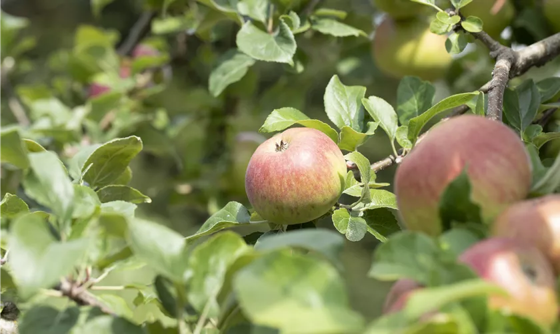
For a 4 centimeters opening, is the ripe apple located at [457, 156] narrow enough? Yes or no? No.
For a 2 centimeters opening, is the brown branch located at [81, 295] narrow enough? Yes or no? Yes.
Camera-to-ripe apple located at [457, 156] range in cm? From the viewpoint of this photo, the ripe apple located at [457, 156] is 47.7 centimeters away.
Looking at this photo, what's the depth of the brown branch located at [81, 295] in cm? In camera coordinates, the brown branch located at [81, 295] has a depth of 50.8 centimeters.
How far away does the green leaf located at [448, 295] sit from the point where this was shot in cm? The camera sees the green leaf located at [448, 295] at a depth of 38.3 centimeters.
